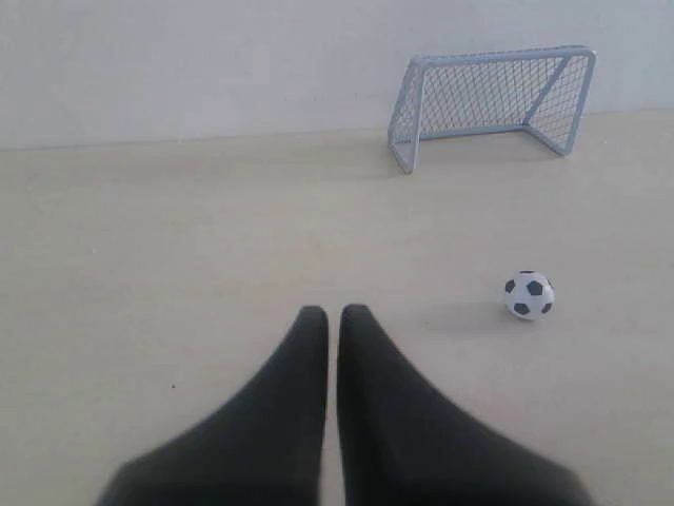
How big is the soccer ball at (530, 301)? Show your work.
Actual size ≈ 3.5 cm
Opposite edges: (530, 271), (530, 319)
Size in the image = 319 - 271 = 48 px
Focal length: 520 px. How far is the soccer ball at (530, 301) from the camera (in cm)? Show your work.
Depth = focal length * actual size / size in the image = 520 * 3.5 / 48 = 37.9 cm
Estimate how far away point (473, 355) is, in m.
0.357
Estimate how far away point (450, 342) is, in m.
0.367
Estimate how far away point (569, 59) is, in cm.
58.0
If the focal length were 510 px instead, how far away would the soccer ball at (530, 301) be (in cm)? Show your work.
Depth = focal length * actual size / size in the image = 510 * 3.5 / 48 = 37.2 cm
